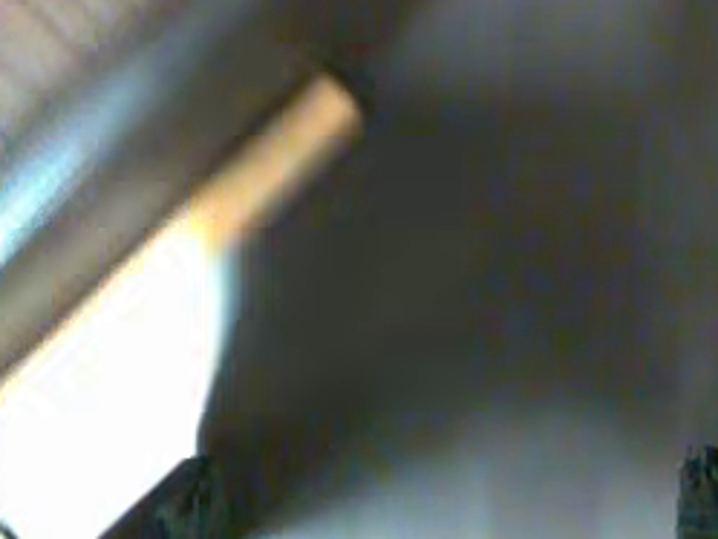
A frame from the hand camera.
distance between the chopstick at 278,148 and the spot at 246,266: 0.013m
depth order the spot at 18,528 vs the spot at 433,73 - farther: the spot at 18,528
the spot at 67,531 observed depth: 0.108m
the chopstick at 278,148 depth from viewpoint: 0.089m
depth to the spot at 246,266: 0.095m
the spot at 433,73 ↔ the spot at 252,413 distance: 0.041m
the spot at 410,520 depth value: 0.106m
